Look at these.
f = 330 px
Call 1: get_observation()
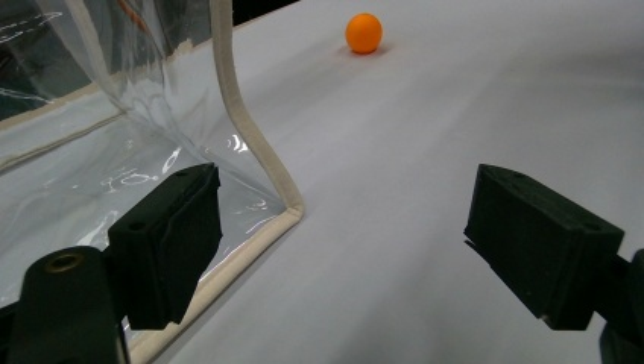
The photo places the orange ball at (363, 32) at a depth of 0.347 metres.
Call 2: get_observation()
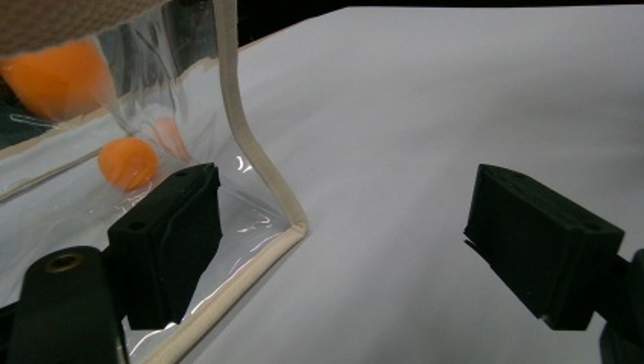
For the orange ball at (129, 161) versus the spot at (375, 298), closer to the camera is the spot at (375, 298).
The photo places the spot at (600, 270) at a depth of 0.069 metres.
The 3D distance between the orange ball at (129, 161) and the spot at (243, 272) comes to 0.139 metres.
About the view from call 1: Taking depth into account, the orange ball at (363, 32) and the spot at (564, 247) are 0.328 metres apart.
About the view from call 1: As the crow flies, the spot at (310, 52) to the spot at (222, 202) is 0.251 metres.
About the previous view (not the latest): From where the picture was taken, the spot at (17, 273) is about 0.185 metres away.
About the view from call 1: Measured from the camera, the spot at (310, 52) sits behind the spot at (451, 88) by 0.102 metres.
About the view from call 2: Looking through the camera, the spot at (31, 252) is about 0.217 metres away.
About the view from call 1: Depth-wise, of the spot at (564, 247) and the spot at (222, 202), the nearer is the spot at (564, 247).
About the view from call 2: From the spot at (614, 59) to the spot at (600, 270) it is 0.378 metres.
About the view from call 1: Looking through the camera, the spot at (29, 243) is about 0.201 metres away.
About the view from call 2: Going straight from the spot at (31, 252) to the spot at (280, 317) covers 0.184 metres.
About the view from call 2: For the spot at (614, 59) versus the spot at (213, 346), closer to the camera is the spot at (213, 346).
